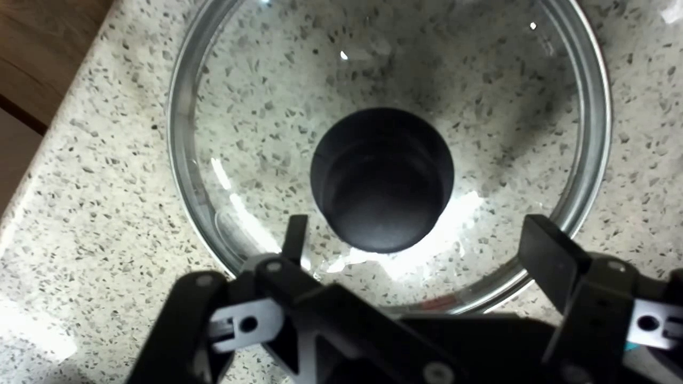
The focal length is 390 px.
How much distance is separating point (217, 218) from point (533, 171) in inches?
6.22

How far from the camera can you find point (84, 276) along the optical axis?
8.87 inches

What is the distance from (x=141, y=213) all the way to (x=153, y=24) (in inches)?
3.73

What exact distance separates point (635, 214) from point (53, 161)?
0.290 meters

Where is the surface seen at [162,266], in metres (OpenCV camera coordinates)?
(-0.101, 0.041, 0.219)

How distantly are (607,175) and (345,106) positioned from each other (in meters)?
0.126

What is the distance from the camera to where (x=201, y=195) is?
0.199m

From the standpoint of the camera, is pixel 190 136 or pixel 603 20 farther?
pixel 190 136

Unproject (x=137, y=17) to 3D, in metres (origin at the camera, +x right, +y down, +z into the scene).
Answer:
(-0.090, -0.077, 0.171)

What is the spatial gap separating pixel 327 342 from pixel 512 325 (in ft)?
0.147

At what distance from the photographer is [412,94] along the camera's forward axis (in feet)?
0.572

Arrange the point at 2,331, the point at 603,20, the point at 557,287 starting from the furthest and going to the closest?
the point at 2,331
the point at 603,20
the point at 557,287

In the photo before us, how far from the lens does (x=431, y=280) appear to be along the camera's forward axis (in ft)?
0.692

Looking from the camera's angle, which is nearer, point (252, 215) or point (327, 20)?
point (327, 20)

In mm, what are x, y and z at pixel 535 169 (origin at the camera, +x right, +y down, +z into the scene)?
(90, -11, 184)

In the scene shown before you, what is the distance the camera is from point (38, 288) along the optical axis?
231mm

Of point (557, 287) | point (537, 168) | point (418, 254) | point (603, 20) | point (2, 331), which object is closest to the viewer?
point (557, 287)

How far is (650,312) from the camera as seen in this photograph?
0.112 metres

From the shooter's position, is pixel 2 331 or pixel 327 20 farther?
pixel 2 331

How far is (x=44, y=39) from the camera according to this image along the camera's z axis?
1.019m

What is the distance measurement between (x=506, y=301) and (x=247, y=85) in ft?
0.556

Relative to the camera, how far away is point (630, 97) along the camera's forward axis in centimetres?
16.9

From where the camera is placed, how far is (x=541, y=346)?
87 mm
